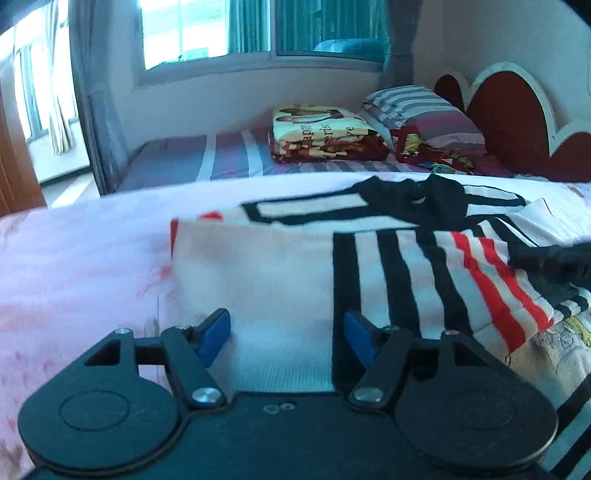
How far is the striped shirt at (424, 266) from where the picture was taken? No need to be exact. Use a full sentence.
The estimated depth of the striped shirt at (424, 266) from the camera is 18cm.

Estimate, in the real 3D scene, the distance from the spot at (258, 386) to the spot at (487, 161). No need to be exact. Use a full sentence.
The real-world distance between the spot at (258, 386) and the spot at (487, 161) is approximately 156cm.

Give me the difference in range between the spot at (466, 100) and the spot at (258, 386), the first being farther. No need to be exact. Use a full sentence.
The range offset of the spot at (466, 100) beyond the spot at (258, 386) is 115cm.

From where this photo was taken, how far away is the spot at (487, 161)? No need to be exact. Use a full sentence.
The camera sees the spot at (487, 161) at a depth of 112cm.

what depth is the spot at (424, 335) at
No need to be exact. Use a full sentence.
The range from the camera to the spot at (424, 335) is 14cm.

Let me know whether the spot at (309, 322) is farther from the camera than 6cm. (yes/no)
yes

